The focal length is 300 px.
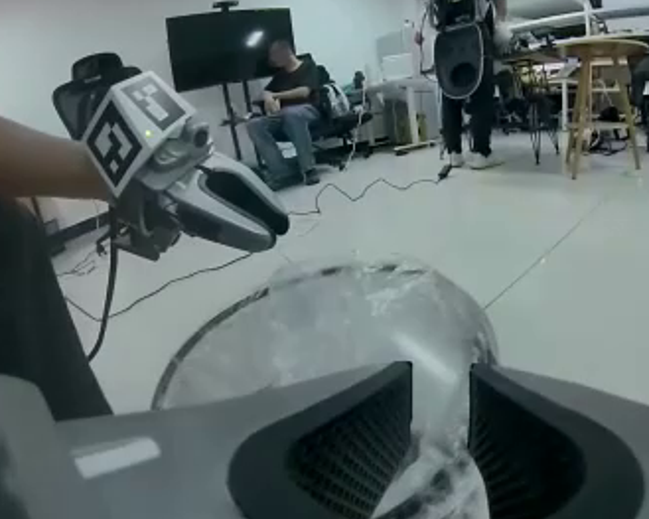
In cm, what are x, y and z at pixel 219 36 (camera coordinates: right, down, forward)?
(-118.3, -207.4, 260.5)

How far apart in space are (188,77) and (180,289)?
249.1cm

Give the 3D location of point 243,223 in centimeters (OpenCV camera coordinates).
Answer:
(-7.3, -3.1, 28.1)

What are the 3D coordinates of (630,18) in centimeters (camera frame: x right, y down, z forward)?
(429.4, -382.4, 202.8)

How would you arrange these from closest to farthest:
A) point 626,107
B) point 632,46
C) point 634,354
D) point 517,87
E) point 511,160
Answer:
point 634,354 < point 632,46 < point 626,107 < point 511,160 < point 517,87

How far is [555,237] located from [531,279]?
25.4cm

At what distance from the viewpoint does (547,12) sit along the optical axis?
331.5 centimetres

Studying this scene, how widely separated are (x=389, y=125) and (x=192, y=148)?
4.111m

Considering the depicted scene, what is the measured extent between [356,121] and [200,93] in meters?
1.692

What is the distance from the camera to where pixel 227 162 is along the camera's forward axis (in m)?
0.325

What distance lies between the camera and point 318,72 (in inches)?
110.92

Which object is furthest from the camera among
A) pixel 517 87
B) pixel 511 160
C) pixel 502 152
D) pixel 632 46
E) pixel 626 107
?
pixel 517 87

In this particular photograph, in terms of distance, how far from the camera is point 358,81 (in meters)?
3.210

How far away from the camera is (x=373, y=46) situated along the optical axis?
351.6 cm

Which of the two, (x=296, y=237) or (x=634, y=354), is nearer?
(x=634, y=354)

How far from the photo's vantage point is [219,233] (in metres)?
0.286

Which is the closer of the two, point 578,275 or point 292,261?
point 578,275

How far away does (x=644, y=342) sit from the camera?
0.304 m

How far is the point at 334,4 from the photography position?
316.9 cm

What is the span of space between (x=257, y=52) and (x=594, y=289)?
11.226ft

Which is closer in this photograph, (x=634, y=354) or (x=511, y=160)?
(x=634, y=354)

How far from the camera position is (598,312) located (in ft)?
1.330

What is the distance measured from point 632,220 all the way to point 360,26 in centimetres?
410.5
